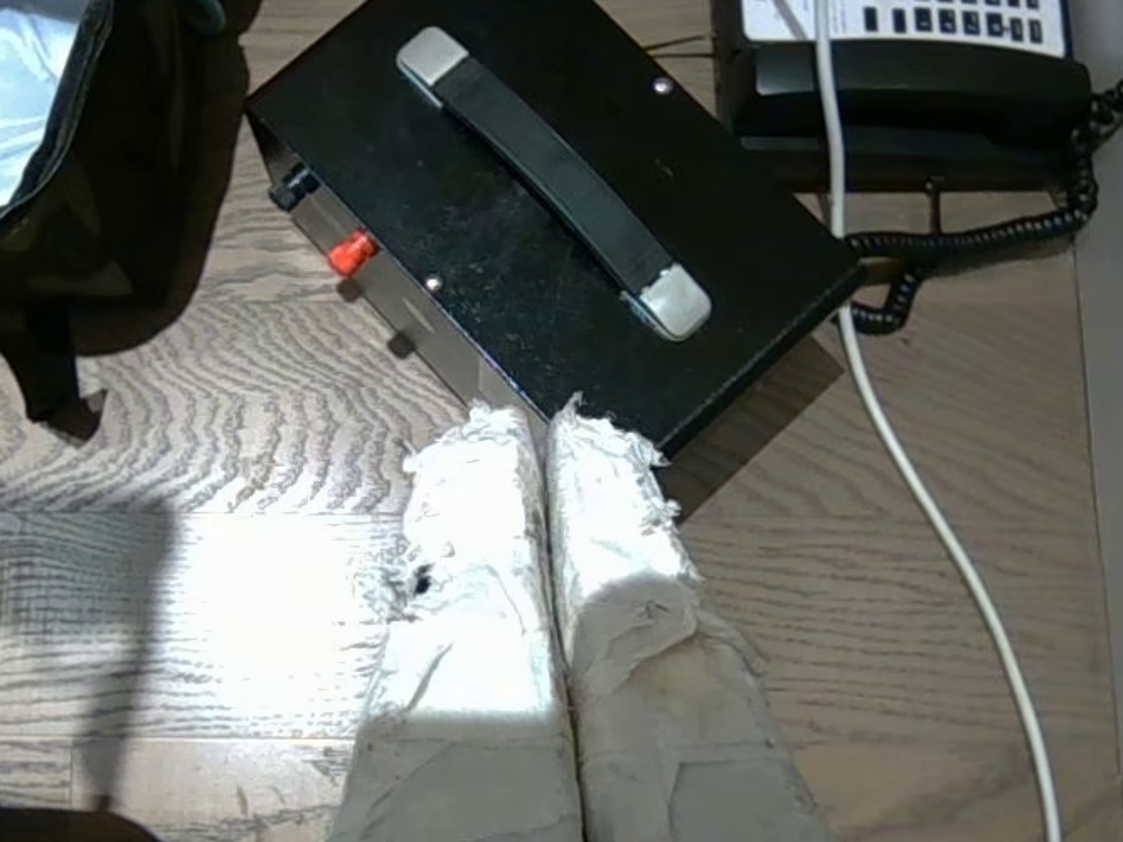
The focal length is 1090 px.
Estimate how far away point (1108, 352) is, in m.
0.643
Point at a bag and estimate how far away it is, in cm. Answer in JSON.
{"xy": [103, 224], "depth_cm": 57.2}
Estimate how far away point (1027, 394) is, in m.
0.664
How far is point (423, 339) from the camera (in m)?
0.618
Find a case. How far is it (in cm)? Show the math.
Position in the image: (440, 239)
Opposite edges: (355, 11), (731, 402)
Size in pixels = √((731 − 355)² + (402 − 11)²) = 542 px
Actual size ≈ 27.6 cm
Distance from the camera = focal length × actual size ÷ size in pixels = 1090 × 27.6 ÷ 542 = 55.5 cm
